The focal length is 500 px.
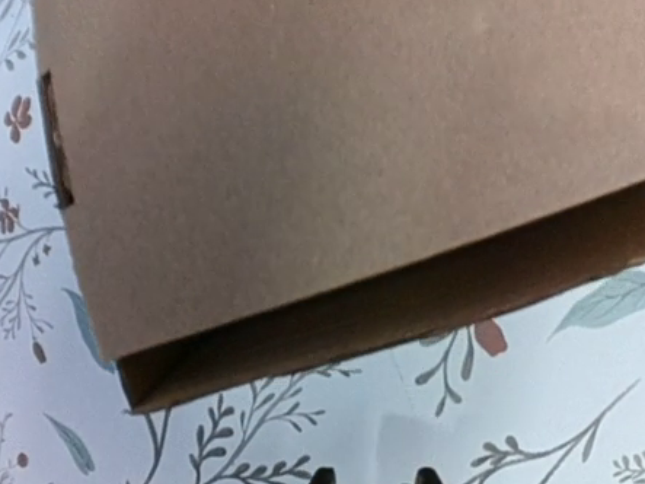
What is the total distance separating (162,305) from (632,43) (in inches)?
3.60

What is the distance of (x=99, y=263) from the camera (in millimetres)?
88

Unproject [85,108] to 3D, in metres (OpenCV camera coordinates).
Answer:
(-0.047, -0.026, 0.088)

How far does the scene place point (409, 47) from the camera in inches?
2.91

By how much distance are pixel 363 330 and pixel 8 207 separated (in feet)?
0.478

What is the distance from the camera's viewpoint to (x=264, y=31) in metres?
0.080

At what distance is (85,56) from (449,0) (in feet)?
0.232

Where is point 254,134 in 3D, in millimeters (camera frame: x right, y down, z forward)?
(-11, -17, 80)

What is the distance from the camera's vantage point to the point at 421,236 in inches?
2.90

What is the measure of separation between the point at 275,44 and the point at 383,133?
24 mm

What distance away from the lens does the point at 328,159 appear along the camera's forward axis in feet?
0.253

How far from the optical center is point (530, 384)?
4.64 inches

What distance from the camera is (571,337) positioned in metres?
0.115

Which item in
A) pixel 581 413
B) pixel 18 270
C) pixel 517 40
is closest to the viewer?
pixel 517 40

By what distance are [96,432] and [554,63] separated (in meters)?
0.167

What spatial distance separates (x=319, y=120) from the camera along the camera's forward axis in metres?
0.077

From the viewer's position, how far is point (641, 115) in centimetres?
6.5

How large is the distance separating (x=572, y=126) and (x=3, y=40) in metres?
0.202

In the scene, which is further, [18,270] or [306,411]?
[18,270]

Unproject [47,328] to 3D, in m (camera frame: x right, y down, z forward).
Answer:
(-0.096, 0.030, 0.154)

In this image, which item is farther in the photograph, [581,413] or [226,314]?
[581,413]

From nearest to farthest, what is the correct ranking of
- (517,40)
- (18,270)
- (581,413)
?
(517,40) → (581,413) → (18,270)

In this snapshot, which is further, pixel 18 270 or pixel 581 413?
pixel 18 270
